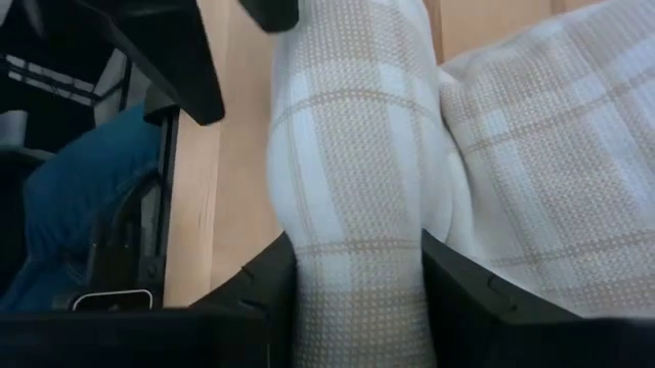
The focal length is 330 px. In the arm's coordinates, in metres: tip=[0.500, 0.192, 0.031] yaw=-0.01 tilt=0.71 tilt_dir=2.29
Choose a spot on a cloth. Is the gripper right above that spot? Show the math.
Cloth: at (487, 149)
Going straight down, the gripper lands at: (361, 241)
Gap right in the image ≈ 0.036 m
Gap up in the image ≈ 0.039 m
Image right, in the arm's axes = (cos(yaw), sin(yaw)) = (cos(-0.01), sin(-0.01)) = (1.000, -0.010)
Image up, in the arm's axes = (-sin(yaw), cos(yaw)) = (0.010, 1.000)
Move = gap right × image right + gap up × image up = 0.036 × (1.000, -0.010) + 0.039 × (0.010, 1.000) = (0.036, 0.039) m
Goal = tip + move = (0.500, 0.192) + (0.036, 0.039) = (0.536, 0.231) m
Length of the move = √(0.036² + 0.039²) = 0.053 m
Lined up (within 0.02 m)? 0.053 ≥ 0.02, so no
